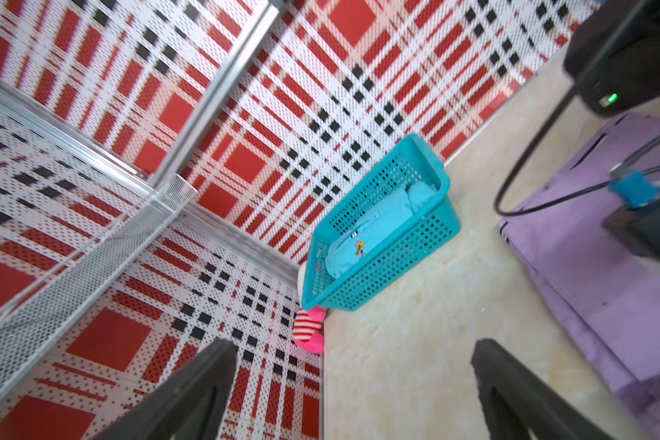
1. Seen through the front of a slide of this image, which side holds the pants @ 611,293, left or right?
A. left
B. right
B
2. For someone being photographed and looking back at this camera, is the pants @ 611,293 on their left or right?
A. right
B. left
B
